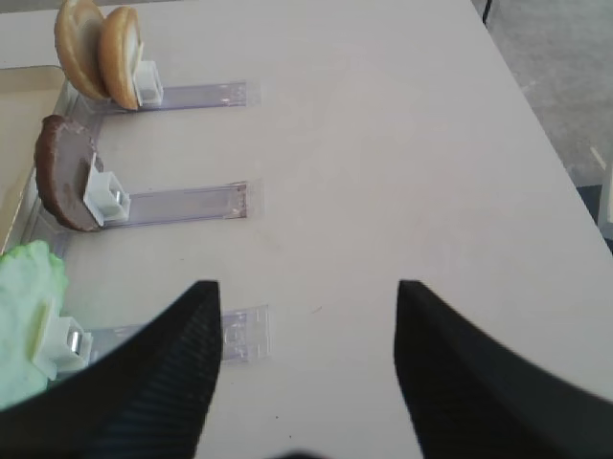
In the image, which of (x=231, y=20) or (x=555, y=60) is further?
(x=555, y=60)

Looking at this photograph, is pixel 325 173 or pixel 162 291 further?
pixel 325 173

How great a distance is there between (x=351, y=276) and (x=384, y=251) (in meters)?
0.035

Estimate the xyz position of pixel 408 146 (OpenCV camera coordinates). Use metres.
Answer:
(0.090, -0.062, 0.423)

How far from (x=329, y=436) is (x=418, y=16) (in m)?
0.475

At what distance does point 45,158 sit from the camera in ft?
0.984

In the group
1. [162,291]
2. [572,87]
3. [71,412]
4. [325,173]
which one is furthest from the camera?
[572,87]

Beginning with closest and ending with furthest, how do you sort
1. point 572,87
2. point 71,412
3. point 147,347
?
point 71,412 < point 147,347 < point 572,87

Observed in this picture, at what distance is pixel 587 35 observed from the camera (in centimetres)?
192.5

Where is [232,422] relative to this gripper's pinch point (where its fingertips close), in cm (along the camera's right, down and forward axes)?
(-4.5, 9.8, 15.7)

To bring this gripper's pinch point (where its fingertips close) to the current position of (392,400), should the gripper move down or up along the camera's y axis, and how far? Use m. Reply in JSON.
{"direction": "down", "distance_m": 0.089}

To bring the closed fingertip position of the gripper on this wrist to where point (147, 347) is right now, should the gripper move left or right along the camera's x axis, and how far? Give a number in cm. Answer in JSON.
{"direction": "left", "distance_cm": 2.8}

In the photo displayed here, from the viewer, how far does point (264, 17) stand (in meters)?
0.553

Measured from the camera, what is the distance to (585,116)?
1.618 meters

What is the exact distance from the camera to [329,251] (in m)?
0.352

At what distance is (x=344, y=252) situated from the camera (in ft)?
1.155

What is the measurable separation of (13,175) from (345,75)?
31.8 cm

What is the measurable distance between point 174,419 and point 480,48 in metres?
0.532

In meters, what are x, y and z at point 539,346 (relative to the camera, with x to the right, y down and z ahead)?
(0.152, 0.087, 0.312)

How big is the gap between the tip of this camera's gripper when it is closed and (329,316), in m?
0.204

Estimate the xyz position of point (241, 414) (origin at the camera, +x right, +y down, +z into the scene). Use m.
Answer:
(-0.040, 0.120, 0.282)

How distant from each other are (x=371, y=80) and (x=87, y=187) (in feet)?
0.955

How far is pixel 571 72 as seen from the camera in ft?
5.799

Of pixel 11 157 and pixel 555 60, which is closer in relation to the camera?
pixel 11 157

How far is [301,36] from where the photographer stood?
53.0cm

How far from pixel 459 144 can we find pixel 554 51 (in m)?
1.744

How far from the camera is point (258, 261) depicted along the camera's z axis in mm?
346
